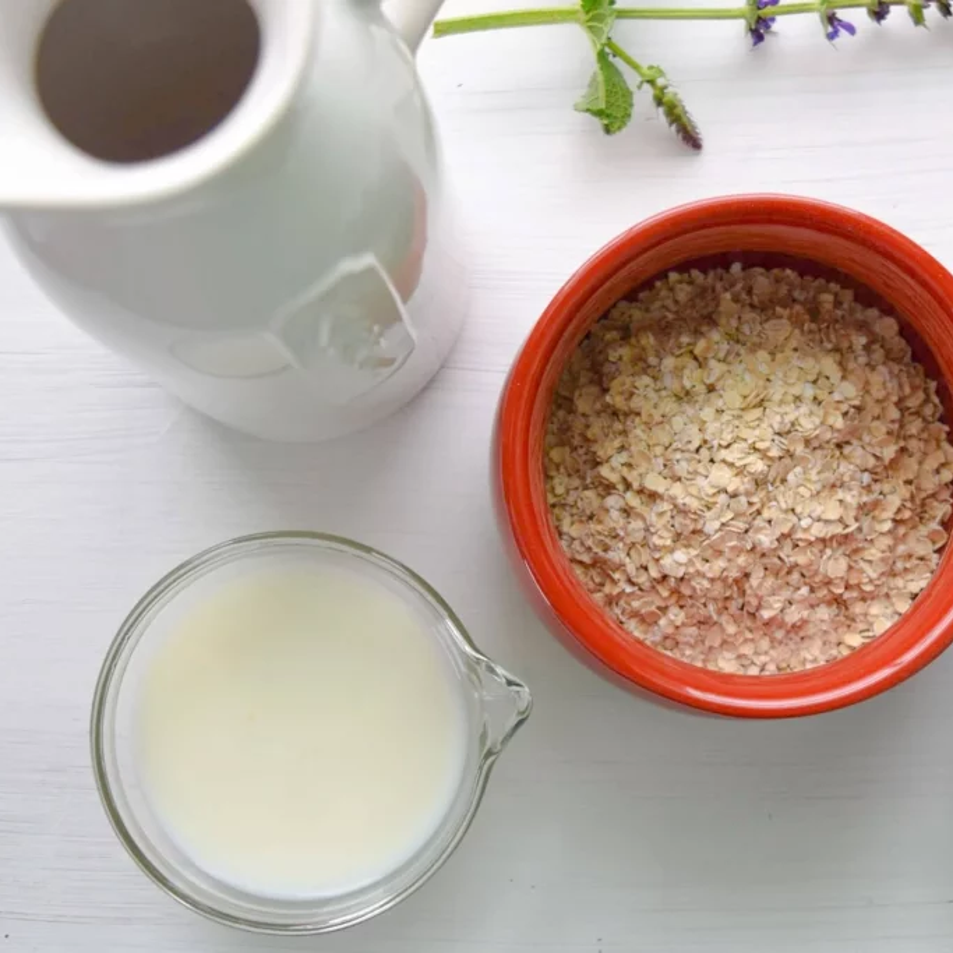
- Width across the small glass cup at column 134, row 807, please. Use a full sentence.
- The small glass cup at column 134, row 807 measures 103mm across.
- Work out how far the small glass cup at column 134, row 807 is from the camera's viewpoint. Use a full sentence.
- The estimated depth of the small glass cup at column 134, row 807 from the camera is 469mm.
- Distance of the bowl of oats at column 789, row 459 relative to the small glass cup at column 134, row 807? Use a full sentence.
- Between the small glass cup at column 134, row 807 and the bowl of oats at column 789, row 459, the distance is 190mm.
